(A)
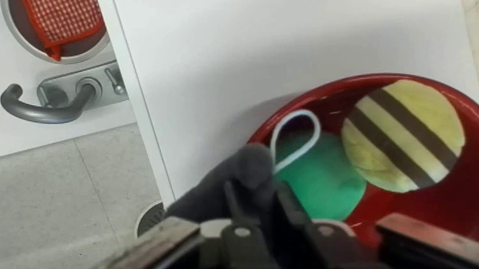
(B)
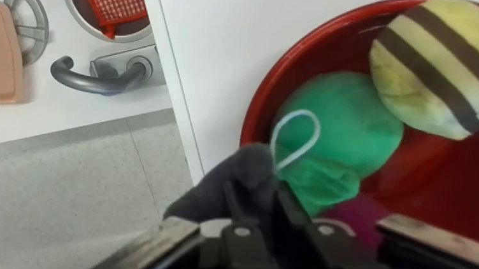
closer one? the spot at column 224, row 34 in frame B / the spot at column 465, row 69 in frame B the spot at column 465, row 69 in frame B
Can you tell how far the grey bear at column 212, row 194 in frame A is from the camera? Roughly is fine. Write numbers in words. seventeen centimetres
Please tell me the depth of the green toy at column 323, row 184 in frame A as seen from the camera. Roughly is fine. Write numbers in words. twenty-six centimetres
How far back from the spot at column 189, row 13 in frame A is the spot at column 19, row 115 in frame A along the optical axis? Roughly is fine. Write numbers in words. twenty-three centimetres
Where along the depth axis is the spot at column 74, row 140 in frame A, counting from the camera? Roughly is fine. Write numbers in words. one hundred thirteen centimetres
